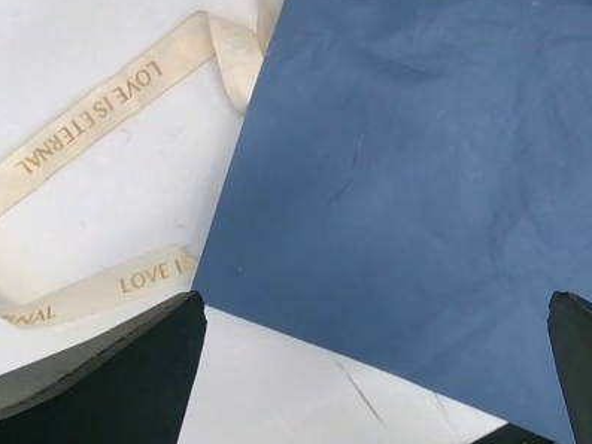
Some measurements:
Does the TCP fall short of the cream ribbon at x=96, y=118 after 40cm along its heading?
nope
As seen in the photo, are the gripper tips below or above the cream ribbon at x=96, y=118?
below
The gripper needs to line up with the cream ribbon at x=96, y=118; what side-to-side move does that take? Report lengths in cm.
16.8cm left
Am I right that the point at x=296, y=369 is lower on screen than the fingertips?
yep
